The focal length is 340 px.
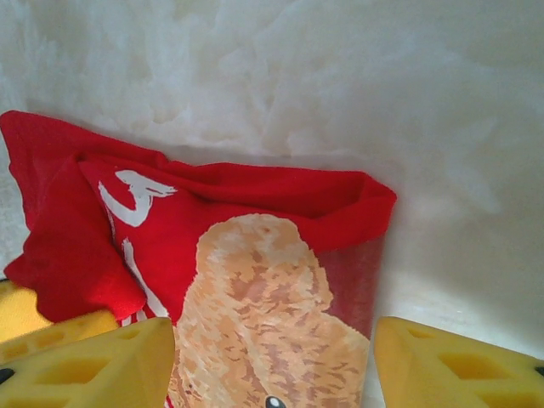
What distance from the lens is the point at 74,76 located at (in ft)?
0.711

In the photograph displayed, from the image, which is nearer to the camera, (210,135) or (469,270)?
(469,270)

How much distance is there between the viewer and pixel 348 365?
10.7 cm

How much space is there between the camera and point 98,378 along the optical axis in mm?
61

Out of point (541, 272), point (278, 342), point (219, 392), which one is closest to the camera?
point (541, 272)

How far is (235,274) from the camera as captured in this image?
0.372 feet

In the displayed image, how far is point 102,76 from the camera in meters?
0.197

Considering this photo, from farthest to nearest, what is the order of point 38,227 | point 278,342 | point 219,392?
point 38,227 > point 219,392 > point 278,342

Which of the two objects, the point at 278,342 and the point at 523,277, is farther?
the point at 278,342

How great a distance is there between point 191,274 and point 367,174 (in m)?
0.074

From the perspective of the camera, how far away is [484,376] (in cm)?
6.9

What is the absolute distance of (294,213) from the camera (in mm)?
116

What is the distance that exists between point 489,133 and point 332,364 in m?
0.082

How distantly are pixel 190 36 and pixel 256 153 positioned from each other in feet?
0.204

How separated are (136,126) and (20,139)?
0.476 feet

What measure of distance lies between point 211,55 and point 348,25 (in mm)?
63

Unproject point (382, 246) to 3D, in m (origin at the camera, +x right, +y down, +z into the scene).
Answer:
(0.034, 0.012, 0.104)

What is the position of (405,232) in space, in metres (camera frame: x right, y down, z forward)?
(0.043, 0.008, 0.108)

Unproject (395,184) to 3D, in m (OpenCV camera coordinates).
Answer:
(0.040, -0.007, 0.107)

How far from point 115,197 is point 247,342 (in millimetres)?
92

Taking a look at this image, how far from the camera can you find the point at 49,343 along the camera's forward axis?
0.140m

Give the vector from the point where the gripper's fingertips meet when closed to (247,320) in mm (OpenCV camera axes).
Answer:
(-9, 4, 22)

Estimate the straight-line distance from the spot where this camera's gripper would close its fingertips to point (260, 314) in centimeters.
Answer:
1.9

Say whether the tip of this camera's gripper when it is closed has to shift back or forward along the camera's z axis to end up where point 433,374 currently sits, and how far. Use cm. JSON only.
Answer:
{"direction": "back", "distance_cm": 3.1}

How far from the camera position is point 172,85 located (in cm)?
16.1

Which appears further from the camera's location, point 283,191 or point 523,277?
point 283,191

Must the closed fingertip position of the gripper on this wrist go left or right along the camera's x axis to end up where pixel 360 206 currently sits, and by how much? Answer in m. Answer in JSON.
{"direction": "right", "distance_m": 0.027}
